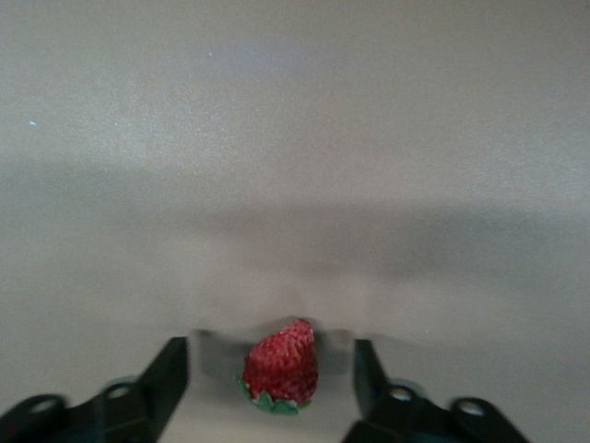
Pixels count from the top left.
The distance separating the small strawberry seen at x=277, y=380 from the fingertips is 2.4 cm.
